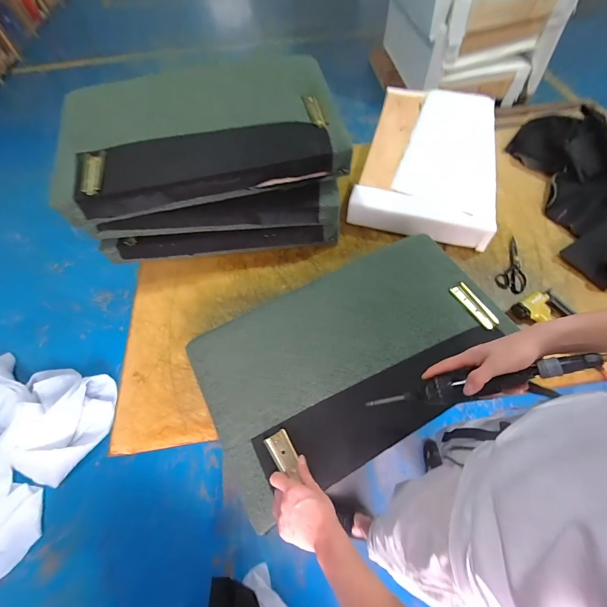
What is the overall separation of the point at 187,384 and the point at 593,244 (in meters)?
1.28

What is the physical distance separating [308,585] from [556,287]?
136.9 centimetres

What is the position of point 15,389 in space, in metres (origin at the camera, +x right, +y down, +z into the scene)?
(-1.396, 0.421, 1.432)

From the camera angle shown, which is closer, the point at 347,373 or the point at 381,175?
the point at 347,373

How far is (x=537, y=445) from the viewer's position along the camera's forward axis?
0.36 metres

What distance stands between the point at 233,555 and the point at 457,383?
1.20 metres

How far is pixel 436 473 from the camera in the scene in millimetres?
607

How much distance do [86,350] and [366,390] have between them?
5.236 ft

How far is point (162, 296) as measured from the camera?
0.92m

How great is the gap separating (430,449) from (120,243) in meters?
1.42

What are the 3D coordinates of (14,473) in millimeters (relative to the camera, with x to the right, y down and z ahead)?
(-1265, 745, 1283)

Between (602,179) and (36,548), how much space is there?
2633 millimetres

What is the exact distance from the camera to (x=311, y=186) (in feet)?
2.67

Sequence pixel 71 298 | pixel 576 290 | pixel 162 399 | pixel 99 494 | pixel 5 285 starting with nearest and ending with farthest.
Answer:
pixel 162 399 < pixel 576 290 < pixel 99 494 < pixel 71 298 < pixel 5 285

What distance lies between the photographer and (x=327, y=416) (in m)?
0.62

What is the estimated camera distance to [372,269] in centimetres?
80.7

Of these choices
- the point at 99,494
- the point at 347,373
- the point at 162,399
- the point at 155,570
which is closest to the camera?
the point at 347,373

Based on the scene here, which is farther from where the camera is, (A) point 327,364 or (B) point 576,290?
(B) point 576,290

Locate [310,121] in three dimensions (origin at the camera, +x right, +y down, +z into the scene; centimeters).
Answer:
(1.9, -48.2, 80.0)

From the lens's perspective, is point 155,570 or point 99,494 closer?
point 155,570

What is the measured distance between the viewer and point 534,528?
301 mm

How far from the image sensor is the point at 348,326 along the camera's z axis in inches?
28.31

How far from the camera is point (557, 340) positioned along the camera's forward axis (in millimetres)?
411
